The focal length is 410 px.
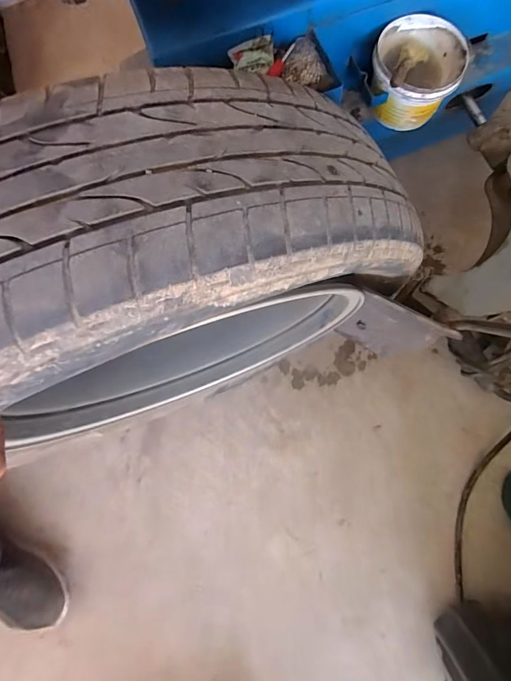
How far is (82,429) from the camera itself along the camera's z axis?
2.281 feet

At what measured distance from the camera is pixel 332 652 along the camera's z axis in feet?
2.752

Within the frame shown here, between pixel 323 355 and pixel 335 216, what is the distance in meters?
0.601

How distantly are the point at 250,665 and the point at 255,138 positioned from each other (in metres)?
0.866

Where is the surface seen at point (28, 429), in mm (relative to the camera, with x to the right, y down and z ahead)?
(-288, 95, 601)

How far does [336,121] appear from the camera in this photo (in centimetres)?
33.5

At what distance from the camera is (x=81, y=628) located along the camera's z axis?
886 millimetres

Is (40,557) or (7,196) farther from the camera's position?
(40,557)

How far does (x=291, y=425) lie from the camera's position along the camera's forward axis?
0.882 meters

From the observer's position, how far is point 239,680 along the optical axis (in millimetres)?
835

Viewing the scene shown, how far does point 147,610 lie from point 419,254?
0.792m

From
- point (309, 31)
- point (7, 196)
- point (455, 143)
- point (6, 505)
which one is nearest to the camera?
point (7, 196)

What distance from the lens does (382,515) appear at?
0.850 meters

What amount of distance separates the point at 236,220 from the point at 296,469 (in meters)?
0.694

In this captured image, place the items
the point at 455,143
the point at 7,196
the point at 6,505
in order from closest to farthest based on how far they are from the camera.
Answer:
the point at 7,196, the point at 455,143, the point at 6,505

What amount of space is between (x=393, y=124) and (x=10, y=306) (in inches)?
21.47

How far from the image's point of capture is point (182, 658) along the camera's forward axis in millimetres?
855

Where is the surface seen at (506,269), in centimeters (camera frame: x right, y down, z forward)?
(35.7, -10.7, 53.8)

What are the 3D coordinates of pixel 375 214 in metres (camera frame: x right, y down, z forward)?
(0.104, -0.112, 0.322)

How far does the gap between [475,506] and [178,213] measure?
85.6 cm

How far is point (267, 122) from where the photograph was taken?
0.941 feet

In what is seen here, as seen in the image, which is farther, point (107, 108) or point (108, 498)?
point (108, 498)
